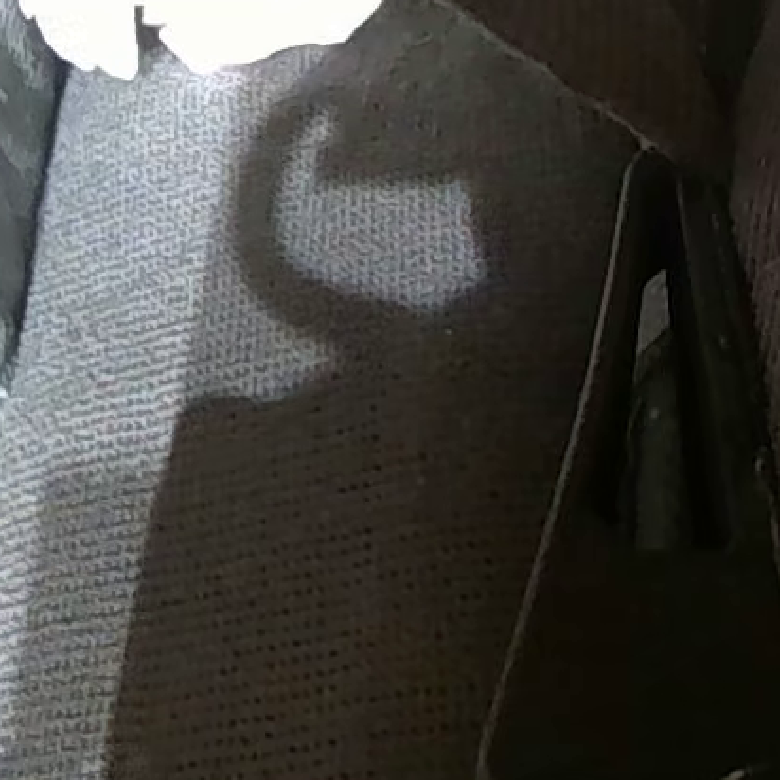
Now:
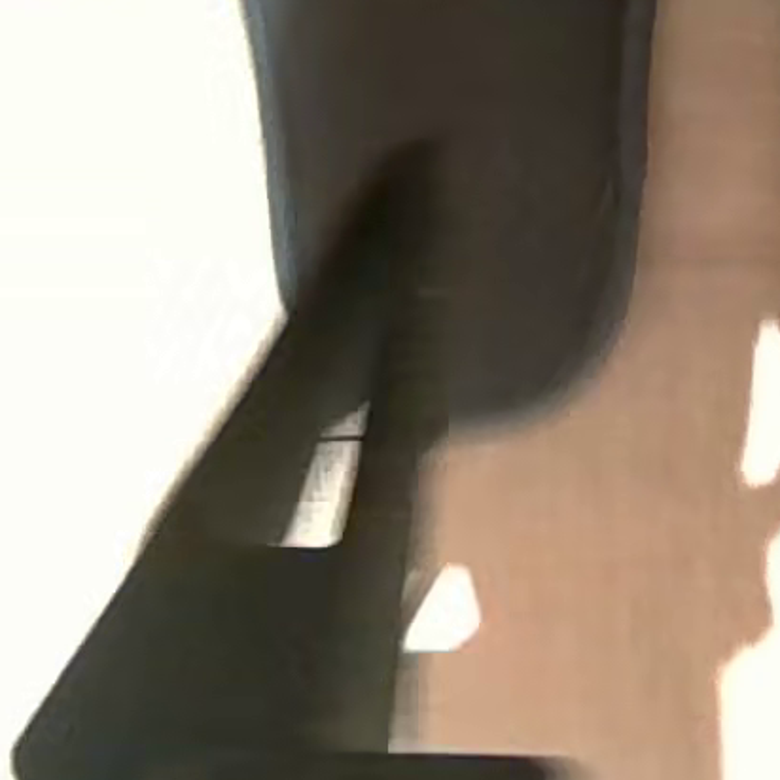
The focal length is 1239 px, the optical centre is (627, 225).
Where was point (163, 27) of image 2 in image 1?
out of view
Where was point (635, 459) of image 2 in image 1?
out of view
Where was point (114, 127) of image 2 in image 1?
out of view
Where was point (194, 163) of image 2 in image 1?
out of view
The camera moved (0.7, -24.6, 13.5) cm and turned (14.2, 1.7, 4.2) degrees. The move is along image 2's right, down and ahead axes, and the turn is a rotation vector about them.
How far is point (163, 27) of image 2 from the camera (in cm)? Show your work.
Same point in image 1: out of view, so can't triangulate
Estimated depth ≈ 26.4 cm
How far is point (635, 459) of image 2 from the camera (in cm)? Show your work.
Same point in image 1: out of view, so can't triangulate
Estimated depth ≈ 28.2 cm
